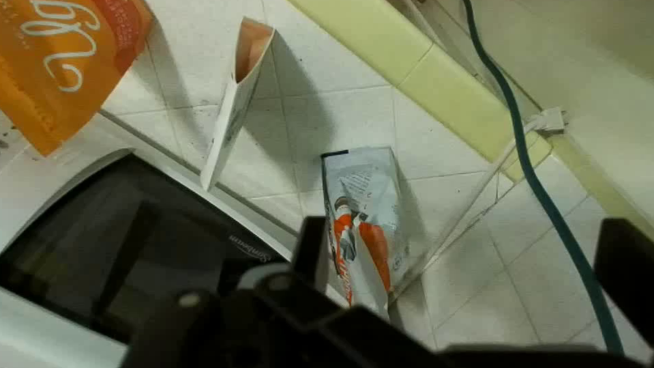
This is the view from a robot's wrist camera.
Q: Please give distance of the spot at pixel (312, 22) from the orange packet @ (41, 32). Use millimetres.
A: 211 mm
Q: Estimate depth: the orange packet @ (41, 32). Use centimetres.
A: 33.2 cm
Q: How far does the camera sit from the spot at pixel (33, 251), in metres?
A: 0.327 m
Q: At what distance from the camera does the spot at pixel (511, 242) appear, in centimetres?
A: 51.3 cm
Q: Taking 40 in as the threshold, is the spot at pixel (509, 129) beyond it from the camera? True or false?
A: False
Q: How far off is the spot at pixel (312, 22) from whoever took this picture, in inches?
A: 17.7 in
